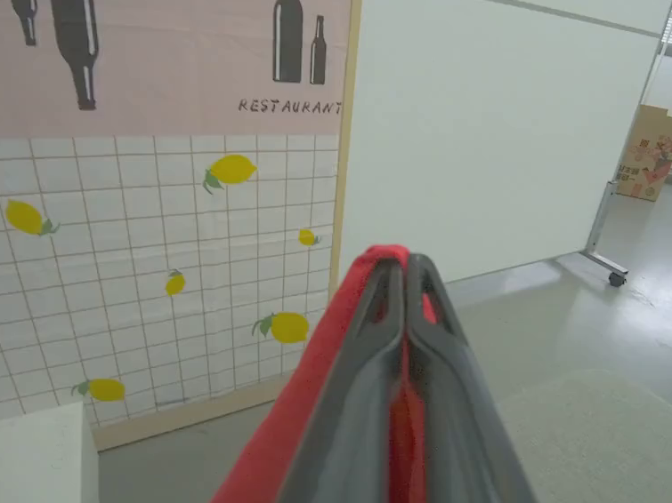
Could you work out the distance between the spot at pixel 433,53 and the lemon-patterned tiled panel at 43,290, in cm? Roughly 89.4 cm.
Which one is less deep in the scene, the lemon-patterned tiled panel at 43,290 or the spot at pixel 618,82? The lemon-patterned tiled panel at 43,290.
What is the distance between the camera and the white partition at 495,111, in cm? Roughly 114.6 cm.
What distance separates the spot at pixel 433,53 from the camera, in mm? Roughly 988 mm.
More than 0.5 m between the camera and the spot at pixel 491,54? Yes.
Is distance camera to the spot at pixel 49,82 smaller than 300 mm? No.
